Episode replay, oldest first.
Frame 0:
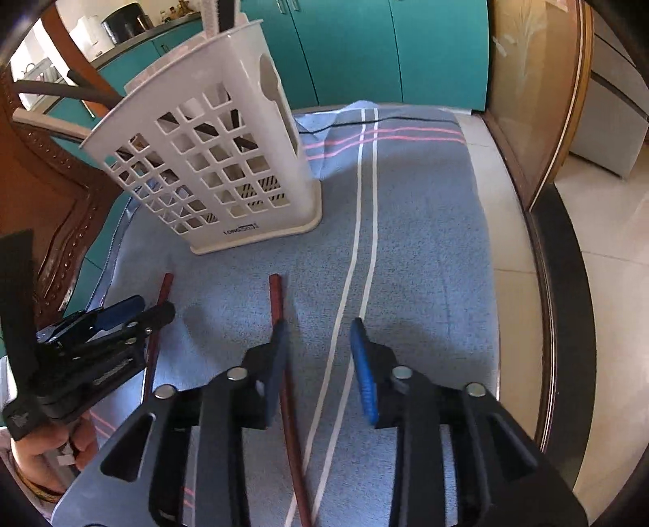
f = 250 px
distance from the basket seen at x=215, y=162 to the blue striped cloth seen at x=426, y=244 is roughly 14.4 centimeters
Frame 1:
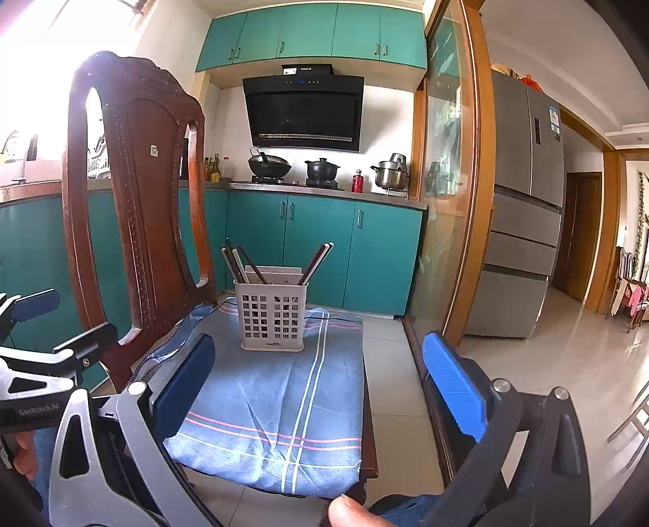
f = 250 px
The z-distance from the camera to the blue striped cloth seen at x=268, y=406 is 34.8 centimeters.
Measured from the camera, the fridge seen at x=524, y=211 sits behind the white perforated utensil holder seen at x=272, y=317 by 69.8 centimeters.
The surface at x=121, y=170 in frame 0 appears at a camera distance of 12.6 centimeters.
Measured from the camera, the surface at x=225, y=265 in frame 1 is 166.6 centimeters away.
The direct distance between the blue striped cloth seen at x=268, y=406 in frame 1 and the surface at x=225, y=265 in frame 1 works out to 145.9 centimeters.
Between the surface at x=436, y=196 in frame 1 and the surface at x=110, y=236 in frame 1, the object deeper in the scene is the surface at x=436, y=196 in frame 1.
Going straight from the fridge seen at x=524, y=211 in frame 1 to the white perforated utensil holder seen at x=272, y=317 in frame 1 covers 162.0 centimeters.
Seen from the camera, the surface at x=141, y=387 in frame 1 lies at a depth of 6.0 centimeters.
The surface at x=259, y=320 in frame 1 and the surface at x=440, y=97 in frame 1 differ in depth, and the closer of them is the surface at x=259, y=320 in frame 1.
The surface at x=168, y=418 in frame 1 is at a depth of 6.0 centimeters.
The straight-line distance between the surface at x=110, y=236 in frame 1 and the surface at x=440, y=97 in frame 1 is 190.3 centimeters.
